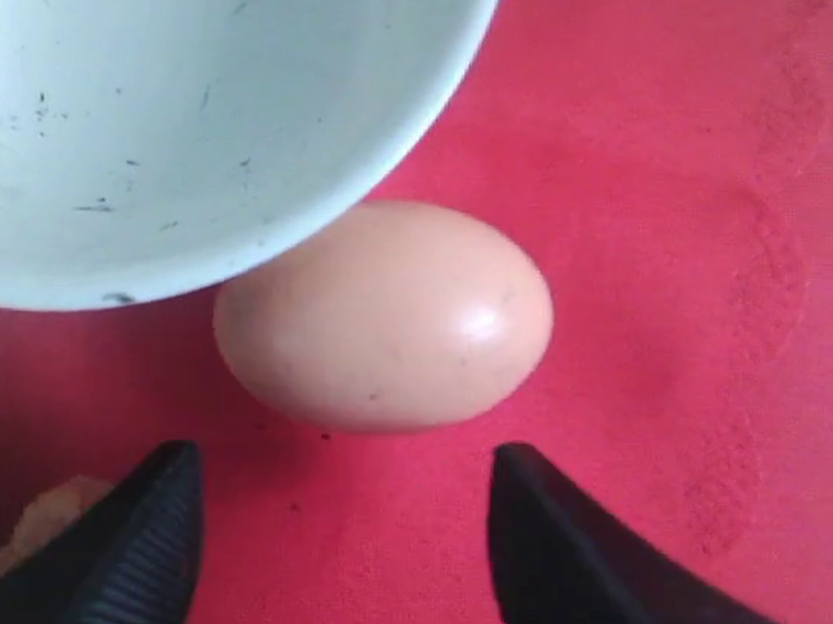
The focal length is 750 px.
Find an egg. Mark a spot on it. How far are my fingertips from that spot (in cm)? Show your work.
Where the fingertips would meet: at (352, 499), depth ≈ 12.0 cm
Egg: at (401, 321), depth ≈ 11.4 cm
Forward = object depth - fingertip depth = 11.4 - 12.0 = -0.6 cm
Right of the fingertips ≈ 0.7 cm
Down from the fingertips ≈ -2.9 cm
Distance = sqrt(forward^2 + right^2 + down^2) = sqrt((-0.6)^2 + 0.7^2 + (-2.9)^2) = 3.0 cm
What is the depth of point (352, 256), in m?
0.12
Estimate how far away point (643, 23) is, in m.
0.16
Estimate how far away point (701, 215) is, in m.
0.15
